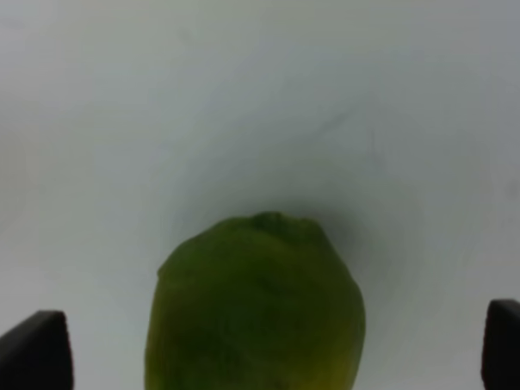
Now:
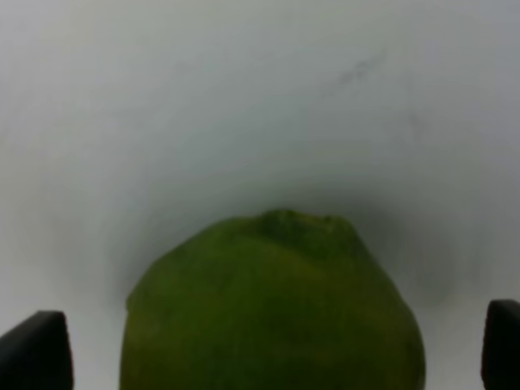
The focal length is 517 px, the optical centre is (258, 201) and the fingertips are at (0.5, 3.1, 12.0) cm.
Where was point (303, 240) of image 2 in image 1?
[284, 233]
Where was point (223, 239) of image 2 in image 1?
[226, 232]
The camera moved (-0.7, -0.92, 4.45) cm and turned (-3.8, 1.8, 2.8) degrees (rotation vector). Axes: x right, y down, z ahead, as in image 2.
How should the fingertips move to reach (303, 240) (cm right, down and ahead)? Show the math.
Same point in image 1: (284, 233)
Lens distortion: small
Corrected for the turn = (284, 233) rotated by (3.8, -1.8, -2.8) degrees = (268, 198)
Shift in y = 198 - 240 = -42 px
Pixels from centre = 198 - 201 = -3 px
Depth = (focal length * move down - pixels from centre * move ahead) / shift = (517 * (-0.92) - (-3) * 4.45) / (-42) = (-475.64 - (-13.35)) / (-42) = -462.29 / (-42) = 11.0 cm
Right of the camera = (x - centre x) * depth / focal length = (303 - 258) * 11.0 / 517 = 1.0 cm
Down from the camera = (y - centre y) * depth / focal length = (240 - 201) * 11.0 / 517 = 0.8 cm
From the fingertips = (right, down, depth) - fingertips = (1.0, 0.8, 11.0) - (0.5, 3.1, 12.0) = (0.5, -2.3, -1.0) cm
If I closed now, would that point be between the fingertips? no
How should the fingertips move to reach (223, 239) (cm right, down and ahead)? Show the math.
Same point in image 1: (226, 232)
Lens distortion: small
Corrected for the turn = (226, 232) rotated by (3.8, -1.8, -2.8) degrees = (210, 200)
Shift in y = 200 - 239 = -39 px
Pixels from centre = 200 - 201 = -1 px
Depth = (focal length * move down - pixels from centre * move ahead) / shift = (517 * (-0.92) - (-1) * 4.45) / (-39) = (-475.64 - (-4.45)) / (-39) = -471.19 / (-39) = 12.1 cm
Right of the camera = (x - centre x) * depth / focal length = (223 - 258) * 12.1 / 517 = -0.8 cm
Down from the camera = (y - centre y) * depth / focal length = (239 - 201) * 12.1 / 517 = 0.9 cm
From the fingertips = (right, down, depth) - fingertips = (-0.8, 0.9, 12.1) - (0.5, 3.1, 12.0) = (-1.3, -2.2, 0.1) cm
If I closed now, would that point be between the fingertips? no
